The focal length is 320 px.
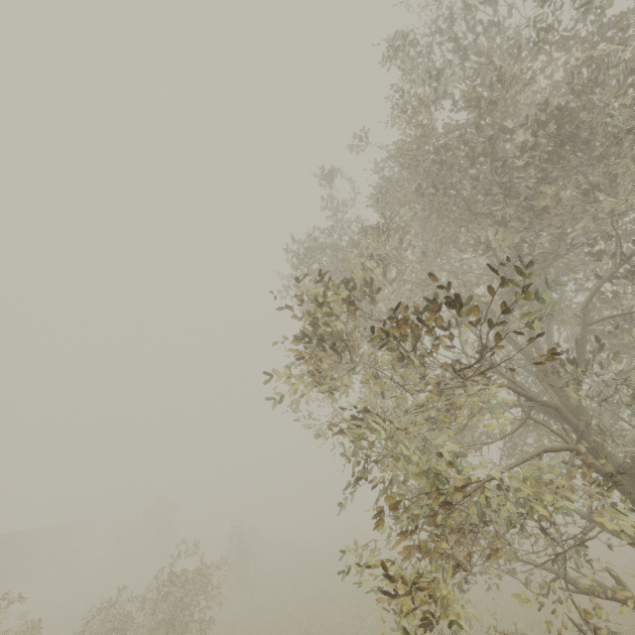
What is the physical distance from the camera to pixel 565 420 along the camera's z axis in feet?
18.9

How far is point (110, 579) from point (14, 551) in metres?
10.7

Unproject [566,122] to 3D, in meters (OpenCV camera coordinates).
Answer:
(3.75, -2.94, 4.79)

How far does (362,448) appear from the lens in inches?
164

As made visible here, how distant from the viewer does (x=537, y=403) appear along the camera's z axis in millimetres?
5387

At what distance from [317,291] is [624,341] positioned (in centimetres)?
801

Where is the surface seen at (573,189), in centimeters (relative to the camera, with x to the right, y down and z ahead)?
(437, -219, 541)

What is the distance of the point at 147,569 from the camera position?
34.4 m

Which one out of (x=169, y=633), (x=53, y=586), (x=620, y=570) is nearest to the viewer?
(x=169, y=633)

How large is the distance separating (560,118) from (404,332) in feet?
14.2

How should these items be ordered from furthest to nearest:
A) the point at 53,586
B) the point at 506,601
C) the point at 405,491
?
the point at 53,586 > the point at 506,601 > the point at 405,491

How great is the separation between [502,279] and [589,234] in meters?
4.29

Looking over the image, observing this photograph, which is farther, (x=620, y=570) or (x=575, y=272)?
(x=620, y=570)

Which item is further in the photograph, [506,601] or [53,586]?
[53,586]

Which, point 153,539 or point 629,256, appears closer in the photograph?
point 629,256

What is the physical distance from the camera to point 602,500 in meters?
3.33

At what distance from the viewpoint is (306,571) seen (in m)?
25.0

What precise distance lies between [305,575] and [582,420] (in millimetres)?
24352

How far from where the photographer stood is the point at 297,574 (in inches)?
967

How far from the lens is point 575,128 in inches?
187
